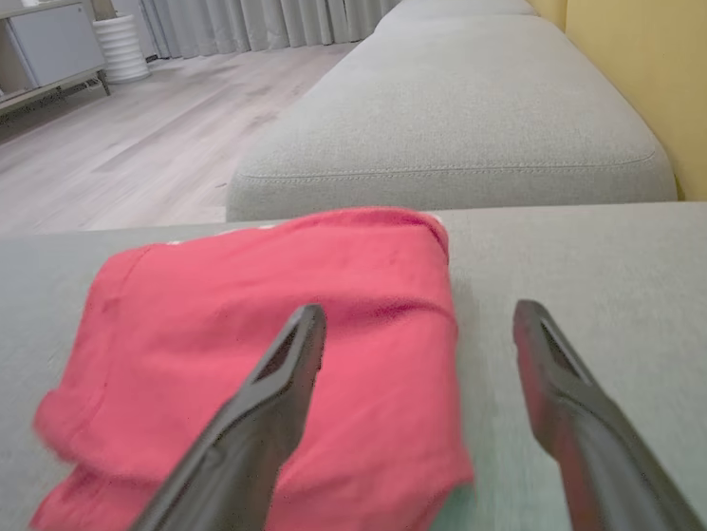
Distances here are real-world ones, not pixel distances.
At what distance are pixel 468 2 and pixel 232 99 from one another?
4.118 feet

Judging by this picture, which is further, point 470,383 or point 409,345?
point 470,383

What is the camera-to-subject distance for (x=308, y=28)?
11.236ft

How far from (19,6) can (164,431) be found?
338.7 cm

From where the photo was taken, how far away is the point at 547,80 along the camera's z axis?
0.683m

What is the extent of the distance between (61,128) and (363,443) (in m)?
2.694

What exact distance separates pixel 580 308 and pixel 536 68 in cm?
63.3

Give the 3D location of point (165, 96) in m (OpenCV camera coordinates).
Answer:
(-1.000, -0.906, 2.671)

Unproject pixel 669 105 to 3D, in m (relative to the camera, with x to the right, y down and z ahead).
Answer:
(0.402, -0.205, 0.554)

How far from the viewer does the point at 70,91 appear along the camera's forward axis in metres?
3.089

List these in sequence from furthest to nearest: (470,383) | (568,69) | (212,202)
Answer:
(212,202)
(568,69)
(470,383)

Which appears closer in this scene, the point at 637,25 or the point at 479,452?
the point at 479,452

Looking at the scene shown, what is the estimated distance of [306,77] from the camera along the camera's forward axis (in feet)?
8.622

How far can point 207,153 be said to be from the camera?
1.752 meters

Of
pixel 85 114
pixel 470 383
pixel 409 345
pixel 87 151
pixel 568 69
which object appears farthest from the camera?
pixel 85 114

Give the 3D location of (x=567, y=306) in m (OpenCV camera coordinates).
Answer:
(0.118, 0.023, 0.247)

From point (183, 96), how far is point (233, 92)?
0.903 feet

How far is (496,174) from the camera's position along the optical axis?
517mm

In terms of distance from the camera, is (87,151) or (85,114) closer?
(87,151)

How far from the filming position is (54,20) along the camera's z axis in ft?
8.145

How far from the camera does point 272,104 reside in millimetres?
2221

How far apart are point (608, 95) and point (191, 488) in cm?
73.5

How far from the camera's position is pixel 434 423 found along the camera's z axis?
0.156m
